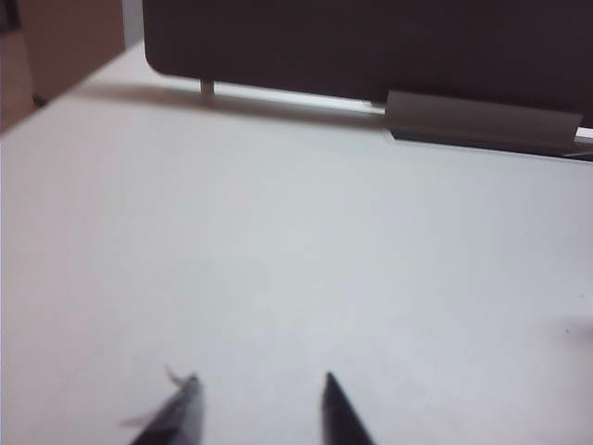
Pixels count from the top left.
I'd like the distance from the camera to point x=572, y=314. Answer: 14.3 in.
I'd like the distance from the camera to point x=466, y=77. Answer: 29.3 in.
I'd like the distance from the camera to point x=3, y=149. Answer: 18.6 in.
